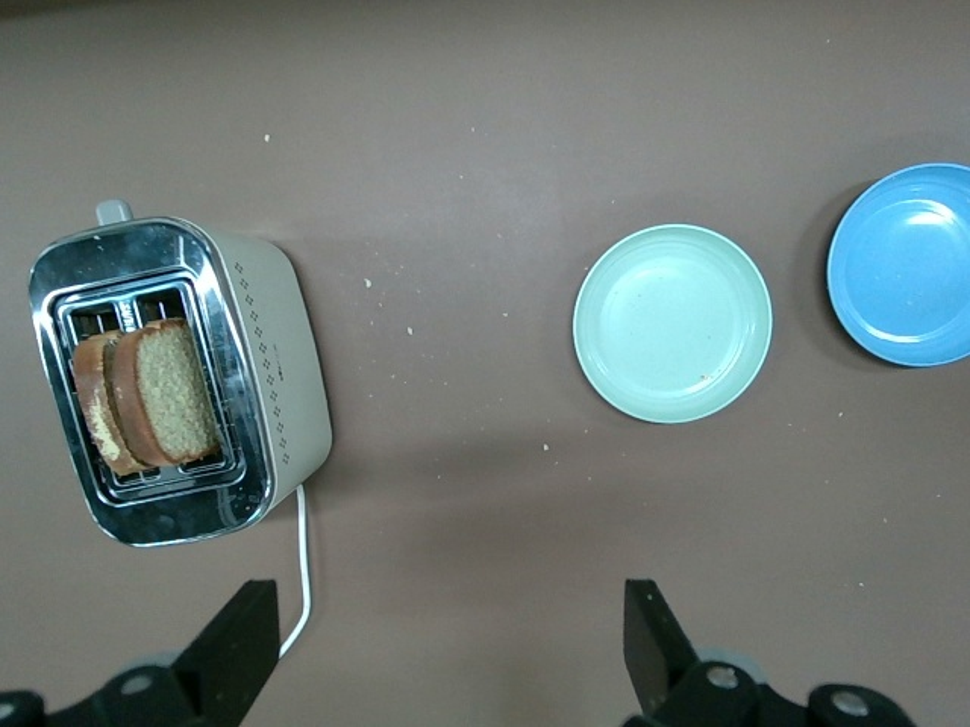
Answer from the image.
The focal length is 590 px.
side shift to align with the toaster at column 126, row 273: 10.2 in left
side shift to align with the slice at column 167, row 417: 8.7 in left
fingertip plane to the slice at column 167, row 417: 10.1 in
